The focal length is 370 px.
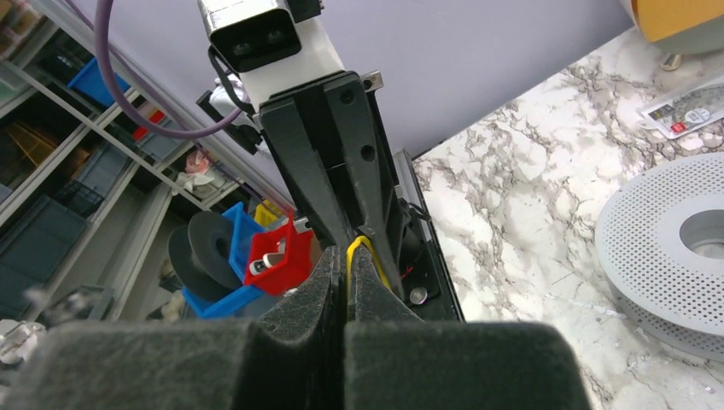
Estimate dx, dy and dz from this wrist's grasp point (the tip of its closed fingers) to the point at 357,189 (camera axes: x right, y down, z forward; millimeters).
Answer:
(2, -29, 54)

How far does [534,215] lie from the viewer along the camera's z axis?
1.792 feet

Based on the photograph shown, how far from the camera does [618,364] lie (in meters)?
0.381

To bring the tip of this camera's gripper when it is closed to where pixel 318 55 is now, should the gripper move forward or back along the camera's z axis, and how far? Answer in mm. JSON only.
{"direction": "forward", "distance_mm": 60}

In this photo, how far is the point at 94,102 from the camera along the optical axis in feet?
6.829

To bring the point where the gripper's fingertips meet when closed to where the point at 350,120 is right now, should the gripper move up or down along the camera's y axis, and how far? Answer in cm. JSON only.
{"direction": "up", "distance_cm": 6.6}

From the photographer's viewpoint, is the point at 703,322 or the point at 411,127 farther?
the point at 411,127

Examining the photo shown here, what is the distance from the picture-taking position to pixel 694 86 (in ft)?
1.687

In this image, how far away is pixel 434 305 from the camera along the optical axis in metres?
0.554

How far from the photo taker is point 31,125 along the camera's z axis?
2.009 metres

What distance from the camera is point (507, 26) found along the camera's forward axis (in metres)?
0.688

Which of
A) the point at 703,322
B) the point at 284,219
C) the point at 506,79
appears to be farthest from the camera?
the point at 284,219

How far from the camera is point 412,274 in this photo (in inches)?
23.88

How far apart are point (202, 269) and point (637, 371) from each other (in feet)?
2.405

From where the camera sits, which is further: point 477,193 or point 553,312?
point 477,193

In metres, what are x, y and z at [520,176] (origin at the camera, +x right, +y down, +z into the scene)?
(0.256, -0.051, 0.605)

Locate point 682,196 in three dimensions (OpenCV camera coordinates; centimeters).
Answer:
(32.8, -1.2, 37.7)

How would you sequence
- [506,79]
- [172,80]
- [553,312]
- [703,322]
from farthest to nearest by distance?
[506,79]
[172,80]
[553,312]
[703,322]

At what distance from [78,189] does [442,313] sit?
7.190 ft

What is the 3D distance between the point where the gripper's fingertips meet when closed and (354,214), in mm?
79

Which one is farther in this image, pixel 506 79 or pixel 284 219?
pixel 284 219

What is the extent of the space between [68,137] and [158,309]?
1.140 metres

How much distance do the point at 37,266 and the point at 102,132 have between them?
860 mm

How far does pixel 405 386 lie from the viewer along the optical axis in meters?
0.030

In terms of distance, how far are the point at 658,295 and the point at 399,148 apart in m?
0.582

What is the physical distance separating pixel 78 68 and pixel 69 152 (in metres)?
0.461

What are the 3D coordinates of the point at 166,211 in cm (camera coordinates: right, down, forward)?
(-139.1, 2.9, 259.9)
